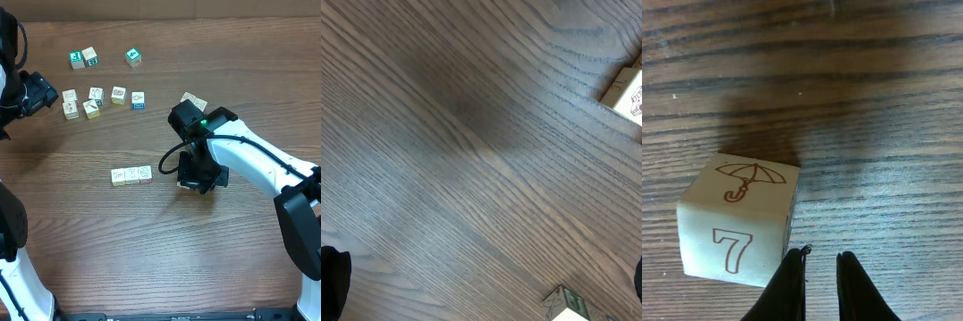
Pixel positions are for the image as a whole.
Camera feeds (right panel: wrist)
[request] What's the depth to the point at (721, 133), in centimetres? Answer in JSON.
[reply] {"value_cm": 10.3}
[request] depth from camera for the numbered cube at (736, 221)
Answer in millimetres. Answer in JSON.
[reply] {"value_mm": 83}
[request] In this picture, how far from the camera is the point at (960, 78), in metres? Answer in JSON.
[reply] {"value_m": 0.083}
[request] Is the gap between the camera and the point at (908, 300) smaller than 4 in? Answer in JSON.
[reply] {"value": false}
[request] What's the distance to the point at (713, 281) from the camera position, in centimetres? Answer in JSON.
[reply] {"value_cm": 14.3}
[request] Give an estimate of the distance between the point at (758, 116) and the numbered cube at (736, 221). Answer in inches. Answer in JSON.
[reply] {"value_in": 1.4}
